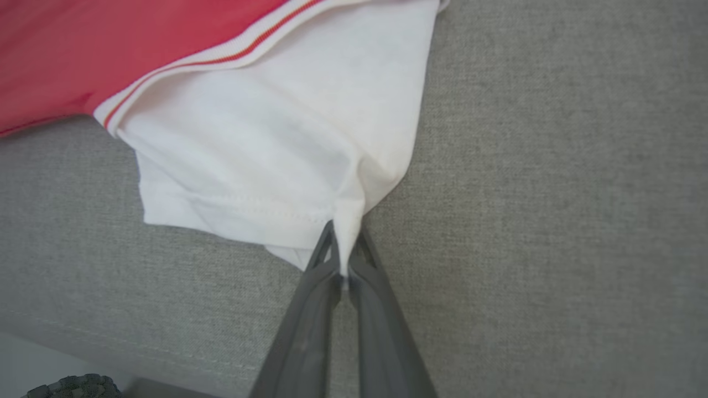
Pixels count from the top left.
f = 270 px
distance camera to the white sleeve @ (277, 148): 10.7 centimeters.
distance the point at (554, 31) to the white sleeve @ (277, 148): 11.5 centimeters.
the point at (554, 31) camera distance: 9.9 centimeters.
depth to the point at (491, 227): 9.1 centimeters.
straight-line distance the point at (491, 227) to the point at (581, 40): 7.8 centimeters.
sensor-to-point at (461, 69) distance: 10.2 centimeters.
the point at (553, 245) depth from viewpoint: 8.7 centimeters.
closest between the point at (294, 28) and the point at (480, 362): The point at (480, 362).
